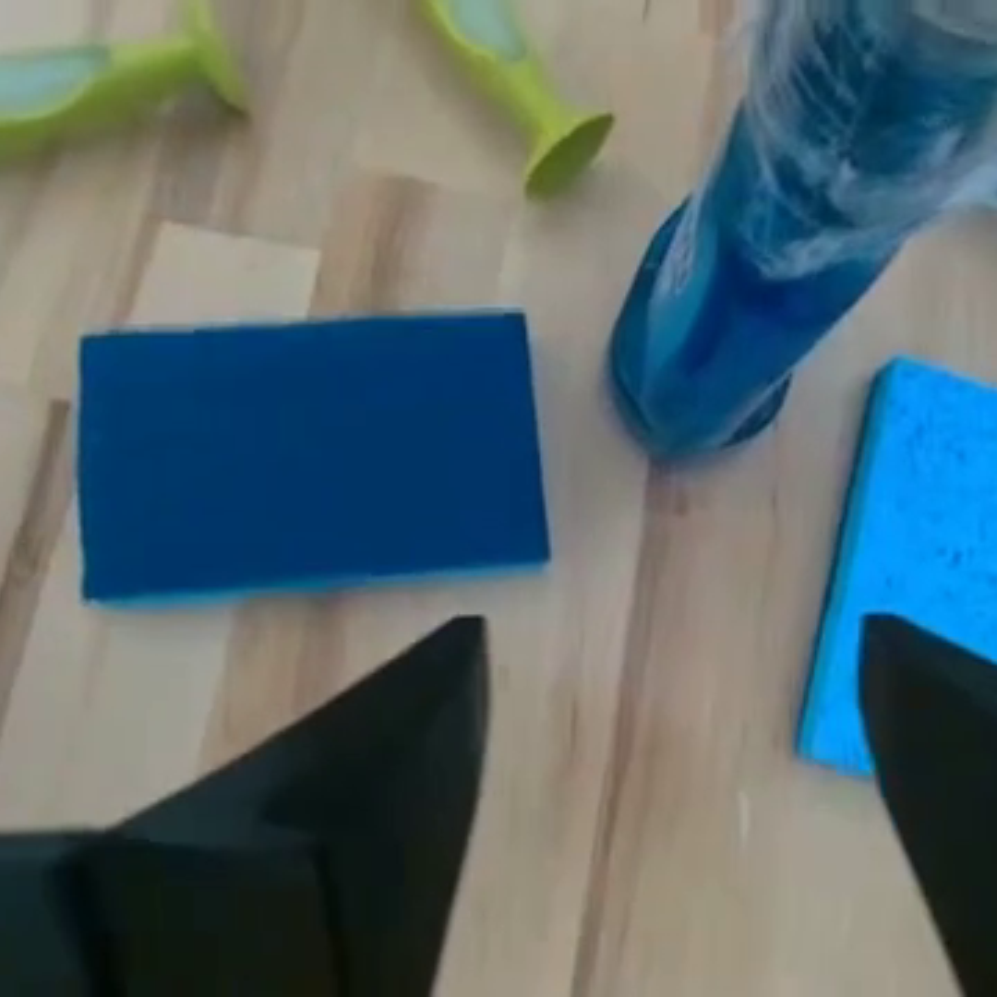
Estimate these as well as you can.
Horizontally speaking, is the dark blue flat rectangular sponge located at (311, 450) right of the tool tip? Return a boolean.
False
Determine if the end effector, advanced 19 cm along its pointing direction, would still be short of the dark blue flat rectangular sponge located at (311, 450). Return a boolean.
False
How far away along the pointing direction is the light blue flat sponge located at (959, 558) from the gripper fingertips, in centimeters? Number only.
10.7
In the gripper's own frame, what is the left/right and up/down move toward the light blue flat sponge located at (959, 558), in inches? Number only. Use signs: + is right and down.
+3.1, +1.3
